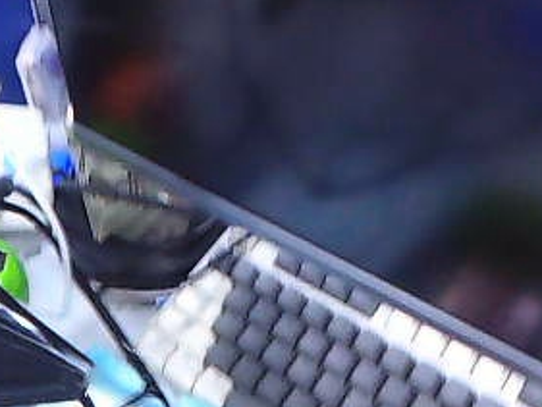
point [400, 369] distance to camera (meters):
0.559
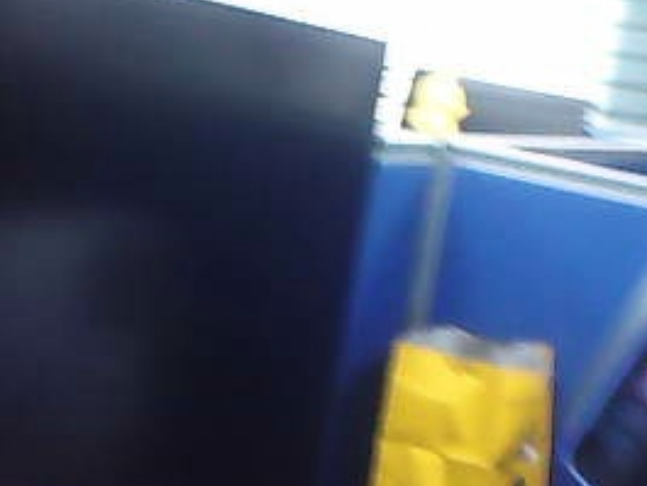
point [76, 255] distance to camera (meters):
0.425
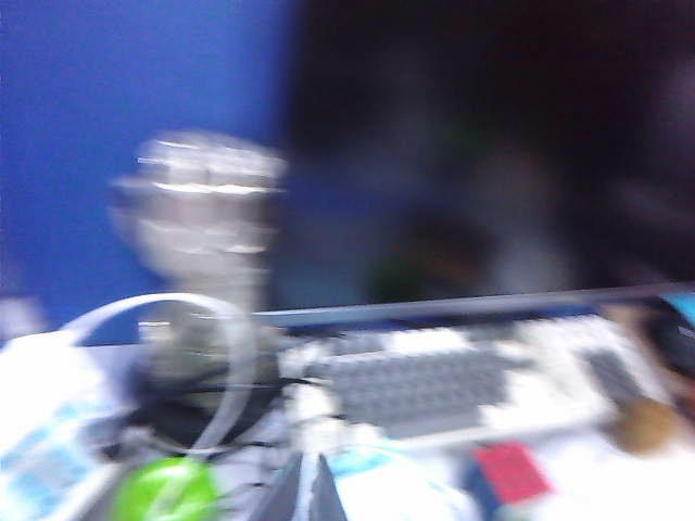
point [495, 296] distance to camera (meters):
0.445
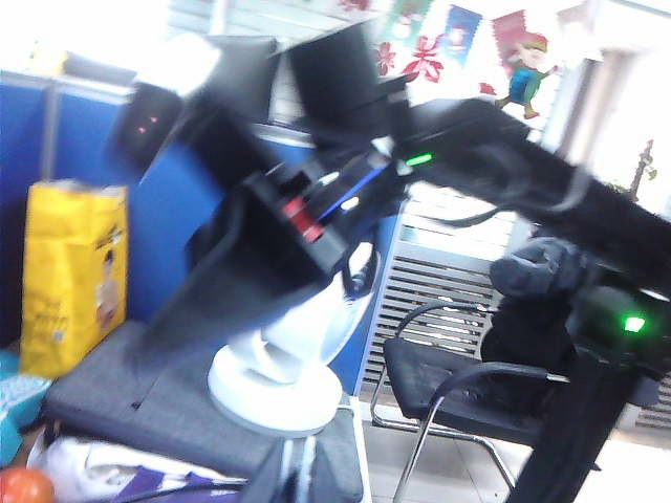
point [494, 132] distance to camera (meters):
0.292
